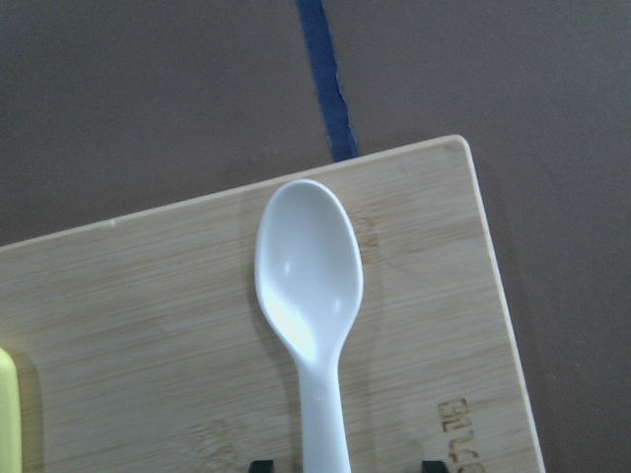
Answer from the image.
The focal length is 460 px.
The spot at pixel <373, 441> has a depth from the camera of 151 millimetres.
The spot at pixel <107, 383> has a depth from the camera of 149 millimetres.
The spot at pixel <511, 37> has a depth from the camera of 165 millimetres.
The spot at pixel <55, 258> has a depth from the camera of 148 millimetres.
